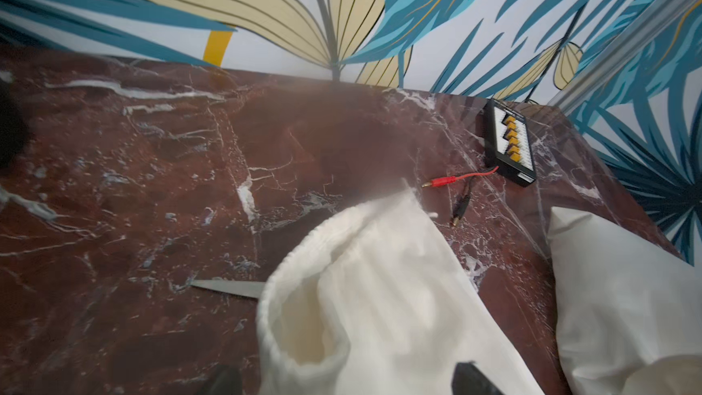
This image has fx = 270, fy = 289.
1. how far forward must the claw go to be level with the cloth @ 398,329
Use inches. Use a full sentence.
The cloth @ 398,329 lies ahead of the gripper tips, along the gripper axis, by 2.1 in.
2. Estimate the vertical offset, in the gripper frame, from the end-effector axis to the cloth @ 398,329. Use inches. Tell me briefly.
Shift 1.4 in down.
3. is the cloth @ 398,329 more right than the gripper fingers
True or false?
true
